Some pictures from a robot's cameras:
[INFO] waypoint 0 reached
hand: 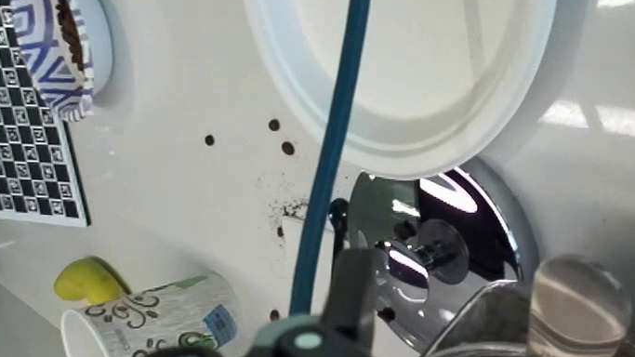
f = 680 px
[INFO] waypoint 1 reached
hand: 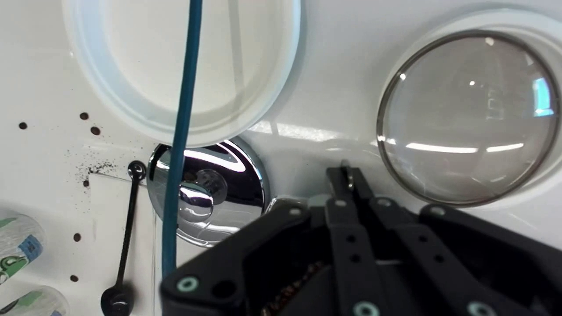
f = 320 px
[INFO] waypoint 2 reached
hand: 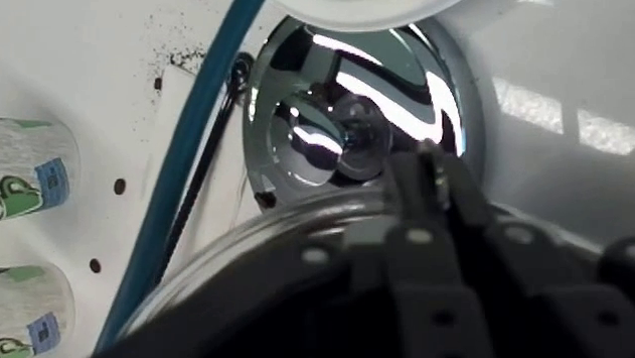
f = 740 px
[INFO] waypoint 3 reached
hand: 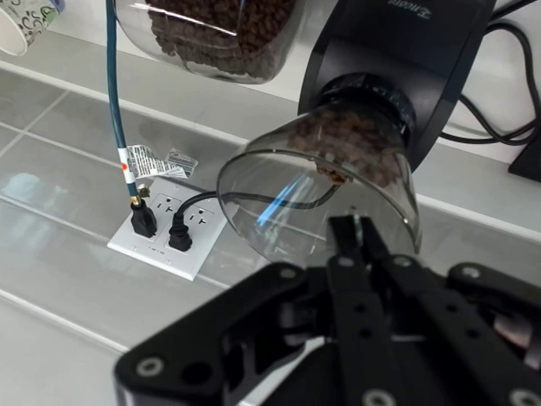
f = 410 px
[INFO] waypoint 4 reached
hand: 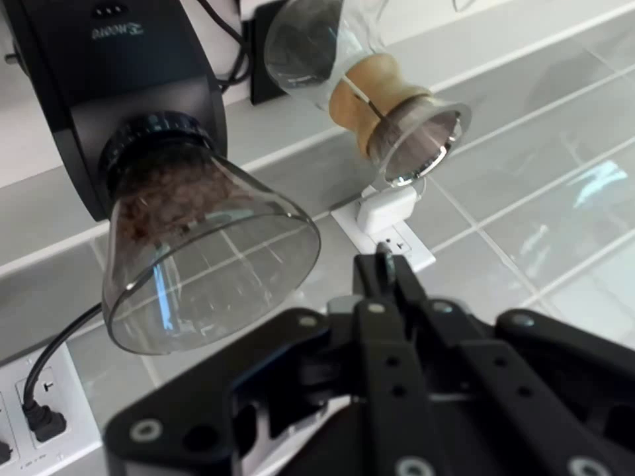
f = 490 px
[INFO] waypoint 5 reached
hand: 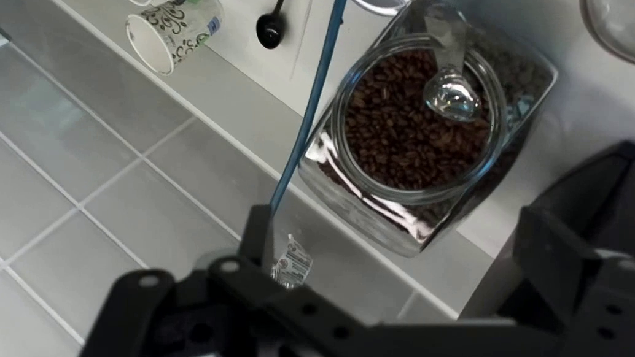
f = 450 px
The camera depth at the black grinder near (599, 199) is 351 millimeters.
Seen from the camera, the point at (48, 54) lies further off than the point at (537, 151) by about 208 millimeters.
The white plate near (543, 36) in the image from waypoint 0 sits 281 millimeters from the camera.
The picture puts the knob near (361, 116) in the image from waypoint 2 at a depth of 318 millimeters.
